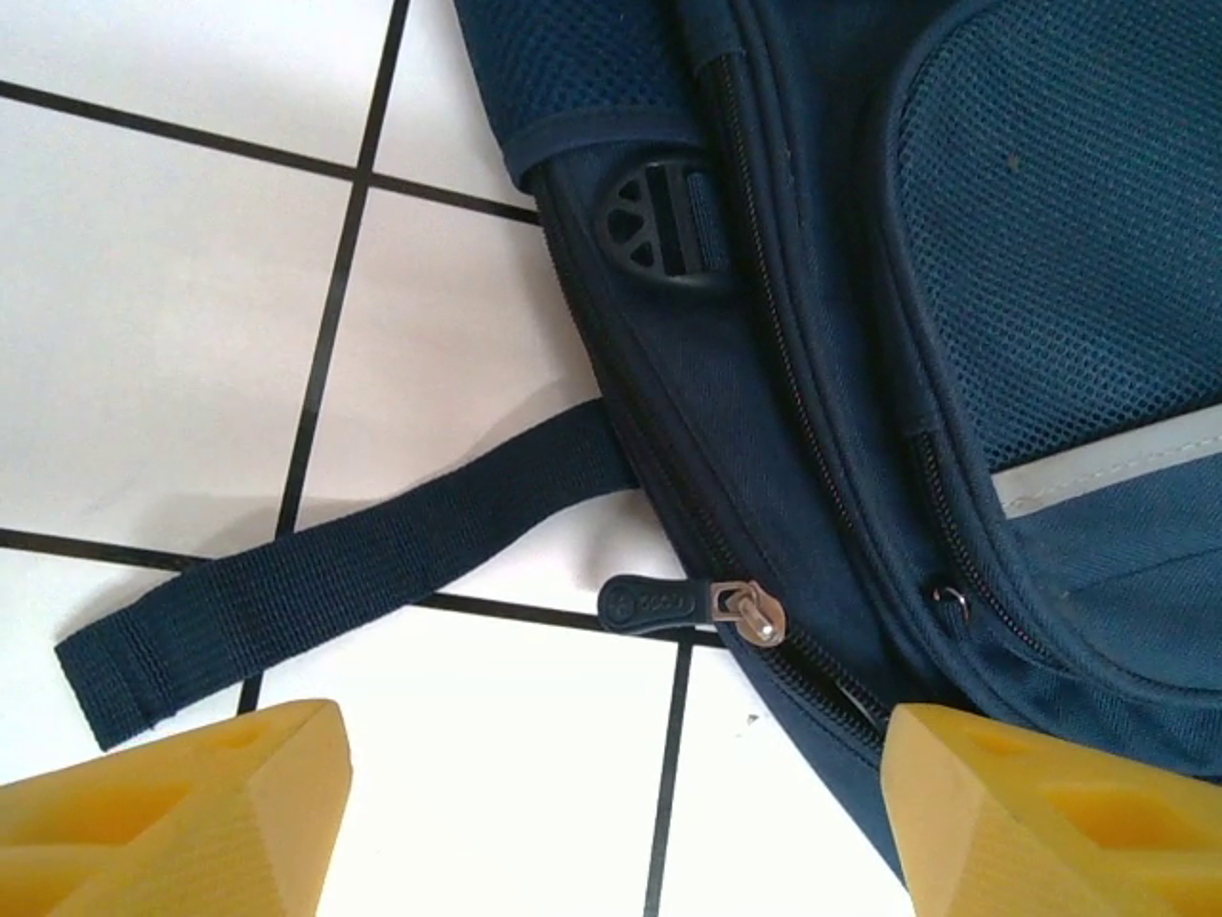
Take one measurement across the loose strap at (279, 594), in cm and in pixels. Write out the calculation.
Real size ≈ 12.9 cm
Edge pixels: (75, 692), (611, 437)
Apparent size = √((611 − 75)² + (692 − 437)²) = 594 px
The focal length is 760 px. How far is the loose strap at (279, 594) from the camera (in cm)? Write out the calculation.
Distance from the camera = focal length × real size ÷ apparent size = 760 × 12.9 ÷ 594 = 16.5 cm
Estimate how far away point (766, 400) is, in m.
0.16
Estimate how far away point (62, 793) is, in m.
0.07
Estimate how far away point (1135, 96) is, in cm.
15.8
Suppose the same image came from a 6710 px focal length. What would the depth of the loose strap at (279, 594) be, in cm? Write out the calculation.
Distance from the camera = focal length × real size ÷ apparent size = 6710 × 12.9 ÷ 594 = 145.7 cm
